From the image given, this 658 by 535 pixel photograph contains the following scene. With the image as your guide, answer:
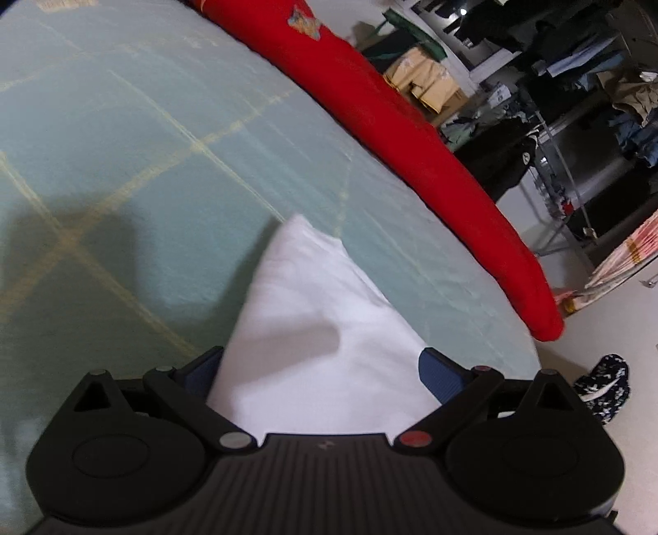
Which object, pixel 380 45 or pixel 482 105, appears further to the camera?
pixel 482 105

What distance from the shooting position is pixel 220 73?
334mm

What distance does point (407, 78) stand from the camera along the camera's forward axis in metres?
1.275

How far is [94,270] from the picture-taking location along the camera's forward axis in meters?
0.127

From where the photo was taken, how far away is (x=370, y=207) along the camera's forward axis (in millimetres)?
429

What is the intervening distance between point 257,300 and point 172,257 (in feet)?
0.194

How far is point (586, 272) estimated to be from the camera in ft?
5.543

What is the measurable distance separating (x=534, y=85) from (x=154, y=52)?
2493 mm

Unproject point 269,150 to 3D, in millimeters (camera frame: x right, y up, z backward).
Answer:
(-63, 139, -315)

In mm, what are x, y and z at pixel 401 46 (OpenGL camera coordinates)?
(378, 1161, -1191)

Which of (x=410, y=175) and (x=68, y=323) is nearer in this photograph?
(x=68, y=323)

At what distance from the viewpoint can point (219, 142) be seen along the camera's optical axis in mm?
258

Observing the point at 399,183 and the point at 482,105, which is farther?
the point at 482,105

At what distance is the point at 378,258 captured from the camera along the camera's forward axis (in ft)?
1.198

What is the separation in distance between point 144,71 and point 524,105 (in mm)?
1800

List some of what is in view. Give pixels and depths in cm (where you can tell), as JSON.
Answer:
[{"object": "long red bolster", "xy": [391, 136], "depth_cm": 53.8}, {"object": "floor", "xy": [640, 370]}, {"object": "white garment", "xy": [313, 313]}, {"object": "pale green bed sheet", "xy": [165, 124], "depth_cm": 21.6}]

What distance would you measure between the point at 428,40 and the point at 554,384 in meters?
1.660

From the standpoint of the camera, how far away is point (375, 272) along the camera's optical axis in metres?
0.340
